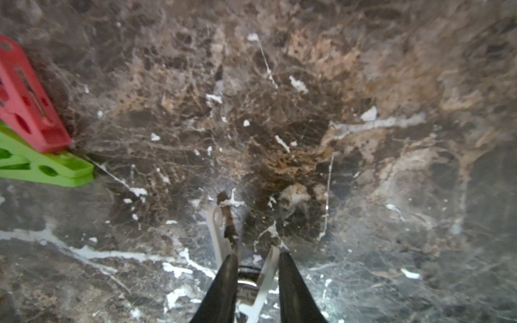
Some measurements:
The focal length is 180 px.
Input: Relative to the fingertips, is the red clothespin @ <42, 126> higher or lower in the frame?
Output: higher
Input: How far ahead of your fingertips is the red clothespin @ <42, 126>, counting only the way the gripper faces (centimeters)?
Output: 3.0
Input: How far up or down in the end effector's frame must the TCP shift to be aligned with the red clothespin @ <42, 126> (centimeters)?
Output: up: 6.0
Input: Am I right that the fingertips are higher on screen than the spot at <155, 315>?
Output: yes
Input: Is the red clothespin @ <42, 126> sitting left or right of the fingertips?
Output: left
